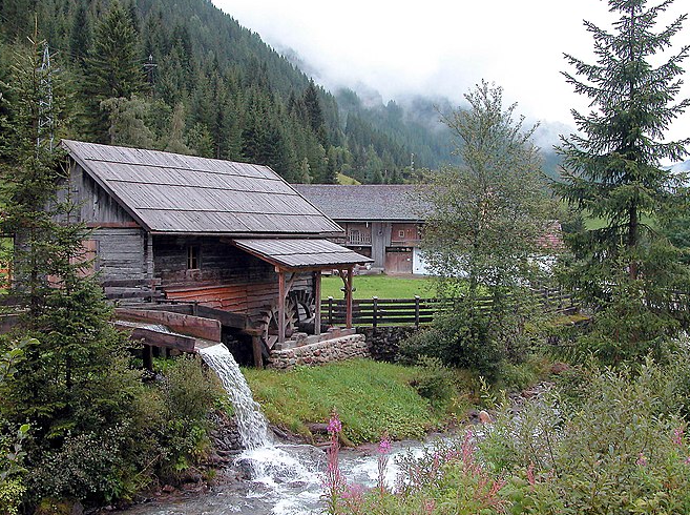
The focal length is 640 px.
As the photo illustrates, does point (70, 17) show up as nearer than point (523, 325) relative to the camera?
No

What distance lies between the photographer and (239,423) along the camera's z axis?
15.2 m

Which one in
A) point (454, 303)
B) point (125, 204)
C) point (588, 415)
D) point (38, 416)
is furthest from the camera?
point (454, 303)

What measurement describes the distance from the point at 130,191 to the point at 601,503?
17.8m

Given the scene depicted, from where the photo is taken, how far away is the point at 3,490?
10299 millimetres

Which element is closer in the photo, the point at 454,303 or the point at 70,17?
the point at 454,303

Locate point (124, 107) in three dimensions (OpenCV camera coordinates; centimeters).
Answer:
(-1527, -1035, 4481)

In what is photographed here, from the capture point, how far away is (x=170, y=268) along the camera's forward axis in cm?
2008

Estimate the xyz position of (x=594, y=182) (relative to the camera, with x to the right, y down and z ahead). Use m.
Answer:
(6.27, -1.88, 16.01)

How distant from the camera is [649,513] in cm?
495

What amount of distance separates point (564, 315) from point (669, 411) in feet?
67.8

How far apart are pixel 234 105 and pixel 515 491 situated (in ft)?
249

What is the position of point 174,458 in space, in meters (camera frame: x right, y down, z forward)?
(-3.51, 4.16, 13.17)

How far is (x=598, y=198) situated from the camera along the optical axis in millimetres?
15410

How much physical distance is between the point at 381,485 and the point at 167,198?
55.4ft

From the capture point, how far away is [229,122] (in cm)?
6970

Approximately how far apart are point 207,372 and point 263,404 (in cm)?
242

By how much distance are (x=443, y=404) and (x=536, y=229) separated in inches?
273

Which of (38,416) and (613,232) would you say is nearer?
(38,416)

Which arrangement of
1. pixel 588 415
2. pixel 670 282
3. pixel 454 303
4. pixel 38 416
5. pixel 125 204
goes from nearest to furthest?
pixel 588 415 → pixel 38 416 → pixel 670 282 → pixel 125 204 → pixel 454 303

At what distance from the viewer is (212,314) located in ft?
60.0

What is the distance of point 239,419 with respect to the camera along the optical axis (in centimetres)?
1522

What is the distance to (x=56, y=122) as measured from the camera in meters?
12.1
